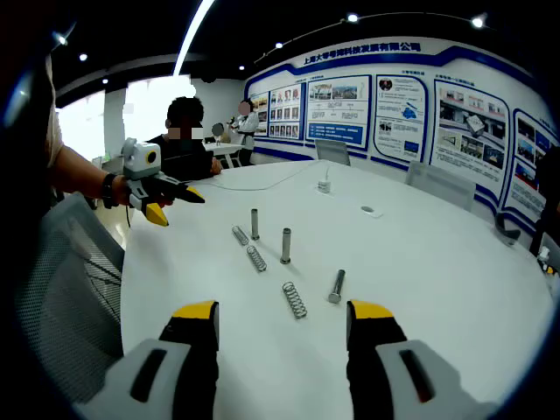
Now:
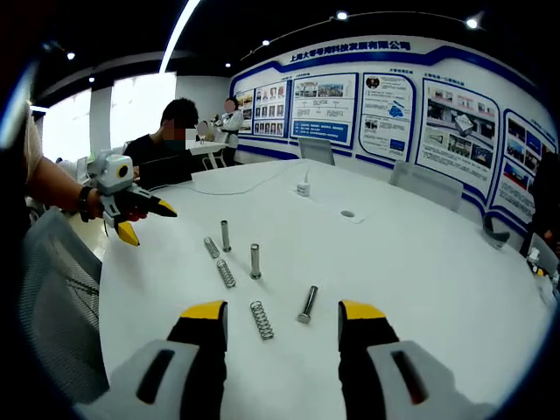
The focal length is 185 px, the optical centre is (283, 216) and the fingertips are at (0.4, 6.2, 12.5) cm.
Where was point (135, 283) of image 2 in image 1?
[160, 266]
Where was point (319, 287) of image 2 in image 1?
[345, 271]
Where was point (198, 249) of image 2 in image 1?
[226, 238]
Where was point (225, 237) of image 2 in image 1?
[254, 226]
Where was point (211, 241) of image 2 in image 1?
[239, 230]
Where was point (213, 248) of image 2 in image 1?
[241, 236]
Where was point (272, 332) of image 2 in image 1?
[305, 311]
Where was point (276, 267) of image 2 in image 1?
[305, 253]
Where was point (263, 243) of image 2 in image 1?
[294, 229]
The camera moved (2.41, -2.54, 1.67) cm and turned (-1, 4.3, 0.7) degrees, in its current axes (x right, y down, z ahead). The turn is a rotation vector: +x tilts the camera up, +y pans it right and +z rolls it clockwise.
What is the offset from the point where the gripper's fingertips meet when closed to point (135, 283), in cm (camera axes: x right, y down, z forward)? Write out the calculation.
In image 1: (160, 266)
Lens distortion: too large to triangulate
Depth ≈ 21.3 cm
Right of the camera ≈ -24.1 cm
Down from the camera ≈ 10.8 cm
From the fingertips = (right, down, depth) − fingertips = (-24.1, 10.8, 21.3) − (0.4, 6.2, 12.5) = (-24.5, 4.6, 8.8) cm
Between the fingers? no
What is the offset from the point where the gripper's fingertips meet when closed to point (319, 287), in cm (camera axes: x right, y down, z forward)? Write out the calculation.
In image 1: (345, 271)
Lens distortion: small
Corrected for the turn = (345, 271) rotated by (1, -4.3, -0.7) degrees = (330, 266)
Parallax in y = 266 − 287 = -21 px
Pixels from centre = 266 − 216 = 50 px
Depth = (focal length × move down − pixels from centre × move ahead) / parallax = (185 × (-2.54) − 50 × 1.67) / (-21) = (-469.9 − 83.5) / (-21) = -553.4 / (-21) = 26.4 cm
Right of the camera ≈ 5.4 cm
Down from the camera ≈ 10.9 cm
From the fingertips = (right, down, depth) − fingertips = (5.4, 10.9, 26.4) − (0.4, 6.2, 12.5) = (5.0, 4.7, 13.9) cm
Between the fingers? no
